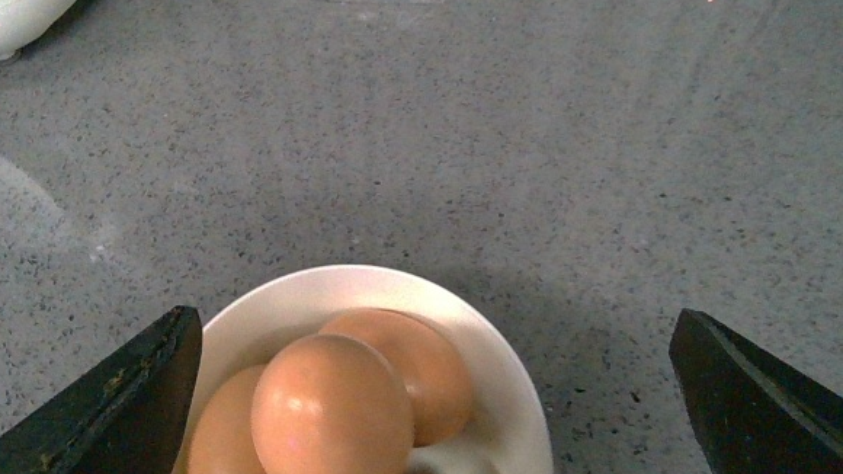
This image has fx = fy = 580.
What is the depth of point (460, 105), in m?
0.323
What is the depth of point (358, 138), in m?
0.307
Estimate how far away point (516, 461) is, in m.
0.176
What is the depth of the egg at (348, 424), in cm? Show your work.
Physical span: about 4.2 cm
Opposite edges: (252, 424), (413, 424)
Span in the image = 413 - 252 = 161 px
Depth = focal length * physical span / span in the image = 580 * 4.2 / 161 = 15.1 cm
